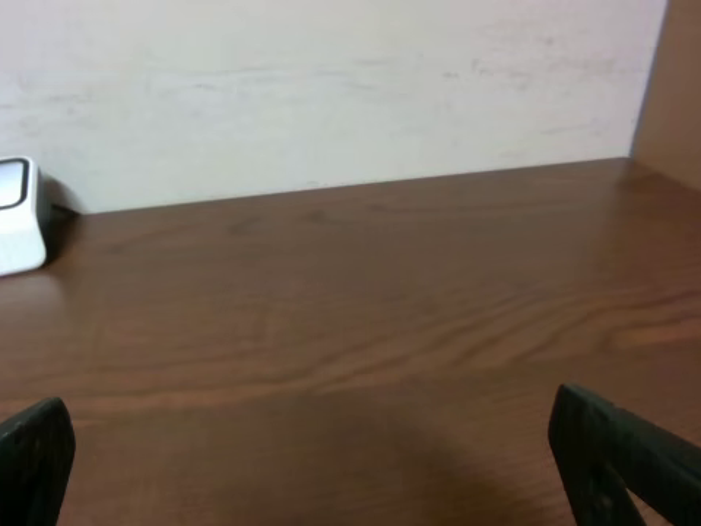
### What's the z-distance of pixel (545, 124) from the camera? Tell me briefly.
Maybe 619 mm.

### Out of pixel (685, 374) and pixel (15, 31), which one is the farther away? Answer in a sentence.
Pixel (15, 31) is the more distant one.

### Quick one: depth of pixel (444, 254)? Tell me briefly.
457 mm, roughly.

